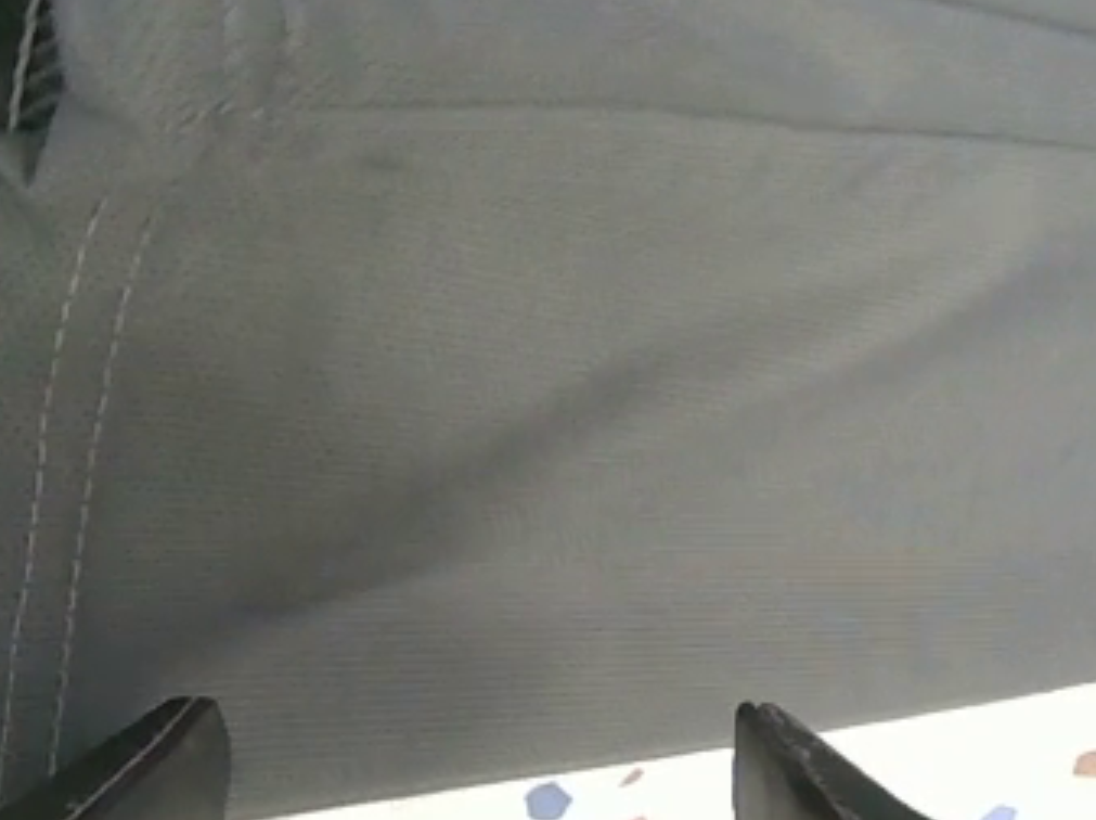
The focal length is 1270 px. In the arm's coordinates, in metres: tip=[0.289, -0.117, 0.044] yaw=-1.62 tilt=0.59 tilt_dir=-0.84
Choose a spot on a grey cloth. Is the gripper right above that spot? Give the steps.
Grey cloth: at (505, 255)
Where the gripper would land: (387, 606)
Error right in the picture ≈ 0.019 m
Error up in the picture ≈ 0.046 m
Picture right, in the arm's axes = (cos(yaw), sin(yaw)) = (cos(-1.62), sin(-1.62)) = (-0.049, -0.999)
Picture up, in the arm's axes = (-sin(yaw), cos(yaw)) = (0.999, -0.049)
Move = error right · picture right + error up · picture up = 0.019 · (-0.049, -0.999) + 0.046 · (0.999, -0.049) = (0.045, -0.021) m
Target = tip + move = (0.289, -0.117) + (0.045, -0.021) = (0.334, -0.138) m
Distance to move = √(0.045² + (-0.021)²) = 0.050 m
Lined up (within 0.02 m)? 0.050 ≥ 0.02, so no
